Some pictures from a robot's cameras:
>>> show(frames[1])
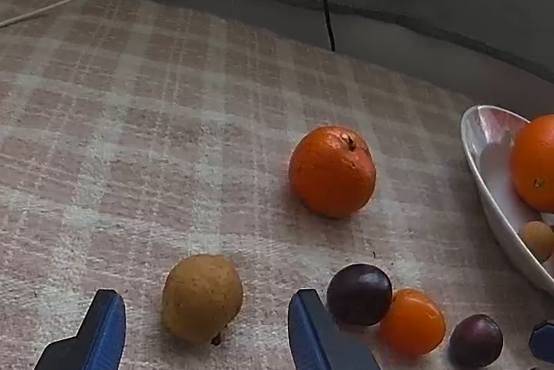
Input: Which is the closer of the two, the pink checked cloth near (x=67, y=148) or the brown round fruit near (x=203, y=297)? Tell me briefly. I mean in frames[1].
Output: The brown round fruit, it seems.
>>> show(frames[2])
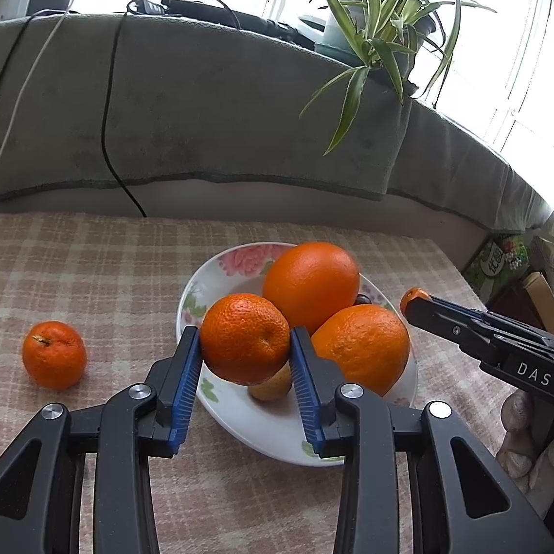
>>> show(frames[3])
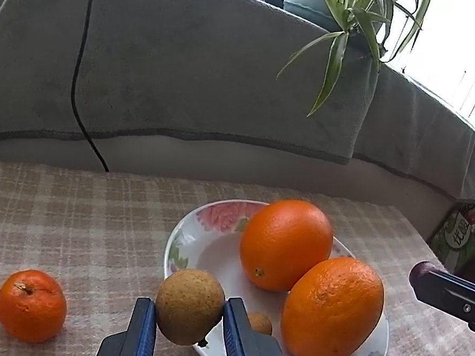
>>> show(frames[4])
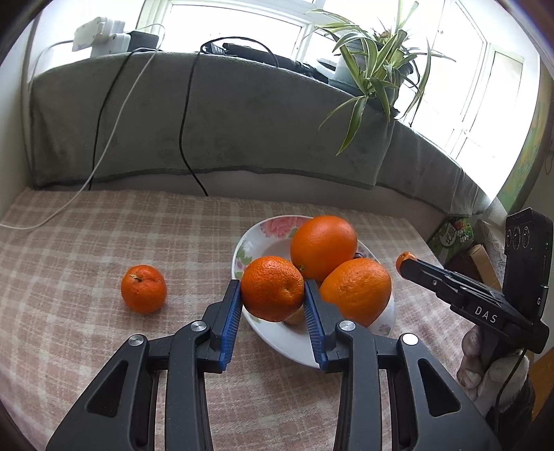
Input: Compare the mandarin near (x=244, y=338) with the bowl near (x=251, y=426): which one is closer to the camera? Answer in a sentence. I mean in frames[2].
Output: The mandarin is closer.
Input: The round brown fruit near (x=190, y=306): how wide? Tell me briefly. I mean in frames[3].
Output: Close to 1.0 in.
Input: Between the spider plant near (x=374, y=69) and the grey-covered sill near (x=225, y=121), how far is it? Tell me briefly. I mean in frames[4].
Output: Estimated: 7.9 in.
